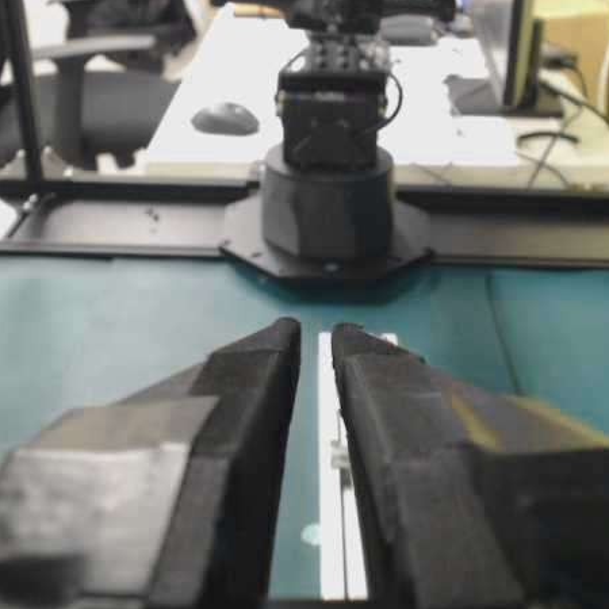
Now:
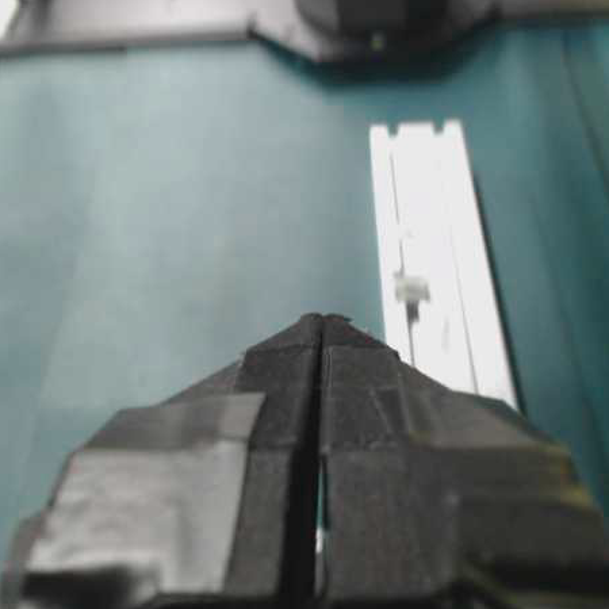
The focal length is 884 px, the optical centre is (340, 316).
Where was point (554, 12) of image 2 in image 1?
[480, 260]
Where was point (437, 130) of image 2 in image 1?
hidden
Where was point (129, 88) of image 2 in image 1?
[110, 288]
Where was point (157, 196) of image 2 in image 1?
[126, 375]
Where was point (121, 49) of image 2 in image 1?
[107, 258]
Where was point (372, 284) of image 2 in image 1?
[311, 458]
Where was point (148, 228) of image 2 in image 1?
[114, 399]
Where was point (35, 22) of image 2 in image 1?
[33, 232]
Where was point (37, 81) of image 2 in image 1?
[29, 277]
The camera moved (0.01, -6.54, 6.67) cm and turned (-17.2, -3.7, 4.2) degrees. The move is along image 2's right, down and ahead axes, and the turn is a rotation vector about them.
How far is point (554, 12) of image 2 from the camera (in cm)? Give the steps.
Match in image 1: (480, 260)
Lens distortion: small
With the camera's turn undone = (480, 260) rotated by (17.2, 3.7, -4.2) degrees = (536, -36)
Shift in y = -36 - 12 = -48 px
Pixels from centre = -36 - 316 = -352 px
Depth = (focal length * move down - pixels from centre * move ahead) / shift = (884 * (-6.54) - (-352) * 6.67) / (-48) = (-5781.36 - (-2347.84)) / (-48) = -3433.52 / (-48) = 71.5 cm
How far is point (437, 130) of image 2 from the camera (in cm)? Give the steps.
Match in image 1: hidden, so can't triangulate
Depth by eye ≈ 62.0 cm
